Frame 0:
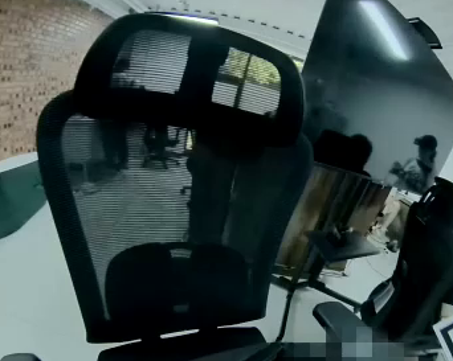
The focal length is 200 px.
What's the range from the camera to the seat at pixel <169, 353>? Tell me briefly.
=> The camera is 364 millimetres from the seat at pixel <169, 353>.
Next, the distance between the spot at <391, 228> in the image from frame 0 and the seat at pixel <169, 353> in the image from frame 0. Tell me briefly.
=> 2578 millimetres
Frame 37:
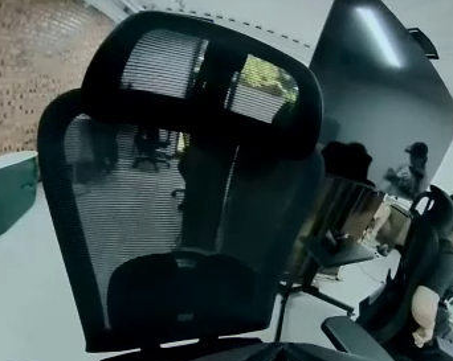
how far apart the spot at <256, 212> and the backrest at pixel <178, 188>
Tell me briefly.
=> Just about 136 millimetres.
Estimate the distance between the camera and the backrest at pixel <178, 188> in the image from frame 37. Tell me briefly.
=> Around 315 millimetres.
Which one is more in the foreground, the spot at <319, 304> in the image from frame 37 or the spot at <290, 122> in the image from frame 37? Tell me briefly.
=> the spot at <290, 122> in the image from frame 37
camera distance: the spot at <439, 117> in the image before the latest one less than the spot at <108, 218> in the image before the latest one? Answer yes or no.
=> No.
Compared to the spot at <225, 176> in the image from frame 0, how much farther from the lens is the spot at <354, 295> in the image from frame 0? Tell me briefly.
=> 806 millimetres more distance.
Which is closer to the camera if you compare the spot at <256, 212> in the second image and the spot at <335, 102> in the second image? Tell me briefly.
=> The spot at <256, 212> in the second image is closer.
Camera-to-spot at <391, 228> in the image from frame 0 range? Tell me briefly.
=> Around 1830 millimetres.
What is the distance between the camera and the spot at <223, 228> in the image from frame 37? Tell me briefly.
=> I'd say 343 millimetres.
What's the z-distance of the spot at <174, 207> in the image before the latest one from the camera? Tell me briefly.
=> I'd estimate 338 millimetres.
